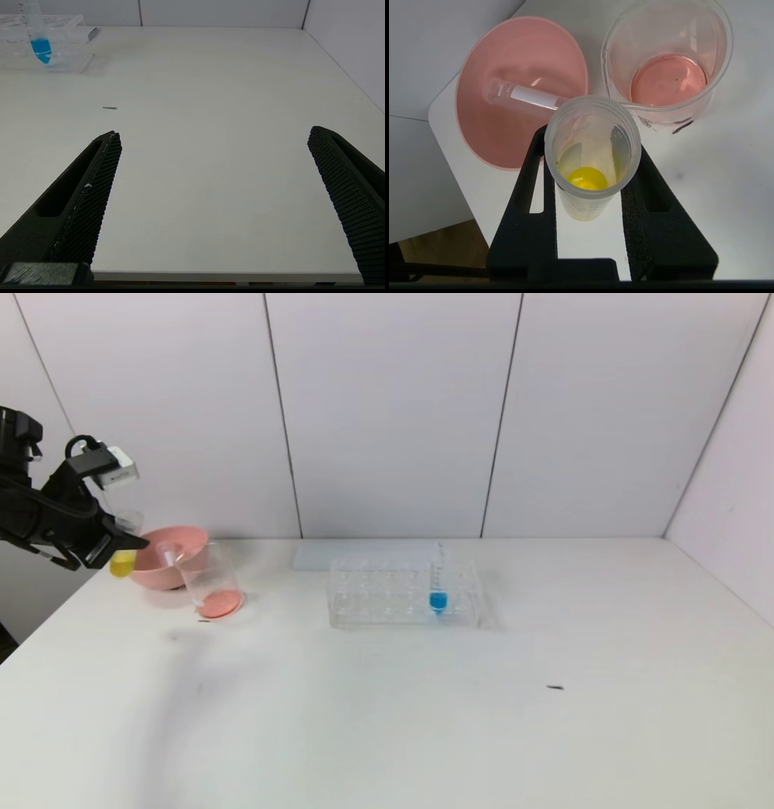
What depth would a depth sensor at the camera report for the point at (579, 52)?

0.220 m

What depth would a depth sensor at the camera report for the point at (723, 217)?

0.248 m

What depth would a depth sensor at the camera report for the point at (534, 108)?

0.268 m

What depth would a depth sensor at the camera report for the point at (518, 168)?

0.241 m

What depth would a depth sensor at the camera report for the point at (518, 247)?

0.068 m

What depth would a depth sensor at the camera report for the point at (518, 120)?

0.312 m

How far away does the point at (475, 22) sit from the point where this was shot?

0.315 m

